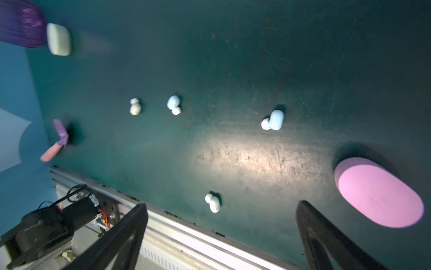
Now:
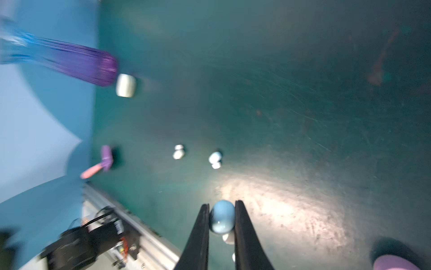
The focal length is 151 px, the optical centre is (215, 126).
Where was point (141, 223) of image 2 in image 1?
[117, 192]
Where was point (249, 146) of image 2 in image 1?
[207, 81]
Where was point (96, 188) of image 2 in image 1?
[64, 170]
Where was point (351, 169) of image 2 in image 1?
[314, 78]
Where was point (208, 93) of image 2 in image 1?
[154, 25]
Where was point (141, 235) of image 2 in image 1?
[119, 202]
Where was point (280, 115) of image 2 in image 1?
[237, 33]
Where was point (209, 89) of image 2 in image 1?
[154, 20]
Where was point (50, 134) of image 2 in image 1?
out of view
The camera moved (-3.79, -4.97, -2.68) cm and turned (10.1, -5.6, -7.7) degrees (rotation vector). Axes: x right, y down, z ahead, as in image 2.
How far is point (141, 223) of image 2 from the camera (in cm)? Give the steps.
In image 1: (117, 192)
Lens distortion: small, but non-square pixels can throw off triangulation
Depth: about 39.0 cm
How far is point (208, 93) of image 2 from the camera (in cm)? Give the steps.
In image 1: (154, 25)
Lens distortion: small, but non-square pixels can throw off triangulation
Depth: about 28.1 cm
